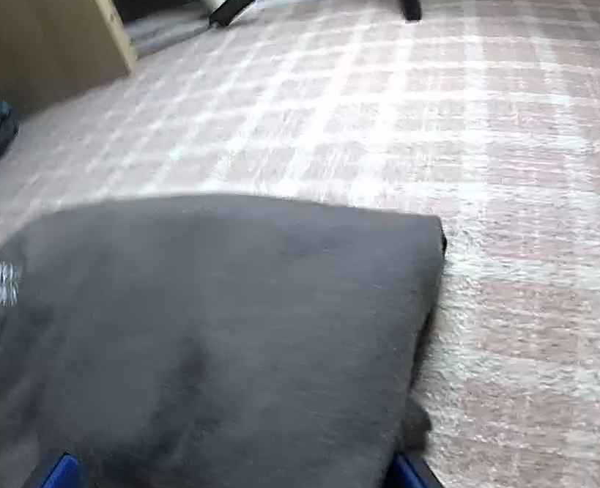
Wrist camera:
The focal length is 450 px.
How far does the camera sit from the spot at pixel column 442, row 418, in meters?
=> Around 0.134 m
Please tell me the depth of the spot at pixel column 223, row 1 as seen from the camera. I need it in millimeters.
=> Around 508 mm
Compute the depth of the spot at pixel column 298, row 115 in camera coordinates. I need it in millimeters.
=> Around 290 mm
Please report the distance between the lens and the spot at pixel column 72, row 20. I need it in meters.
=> Around 0.472 m
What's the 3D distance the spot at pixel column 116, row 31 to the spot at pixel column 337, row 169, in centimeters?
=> Around 40.4 cm
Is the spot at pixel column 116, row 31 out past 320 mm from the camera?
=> Yes
